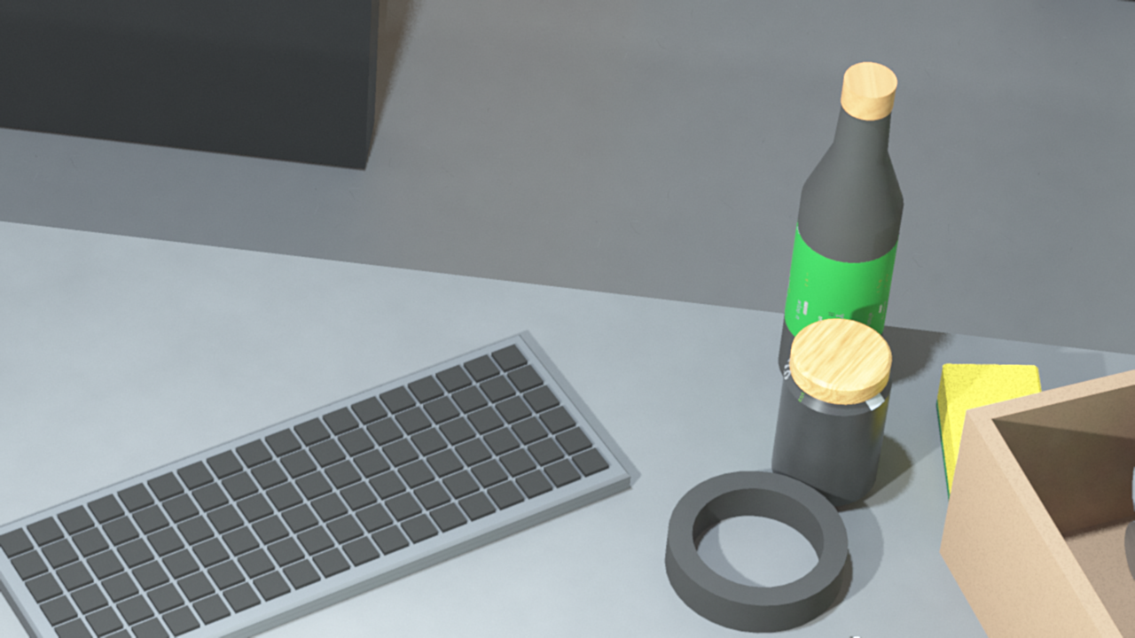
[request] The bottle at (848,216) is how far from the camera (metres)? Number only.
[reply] 2.44
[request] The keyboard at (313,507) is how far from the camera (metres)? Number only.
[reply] 2.44
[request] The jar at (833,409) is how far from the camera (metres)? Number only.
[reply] 2.42
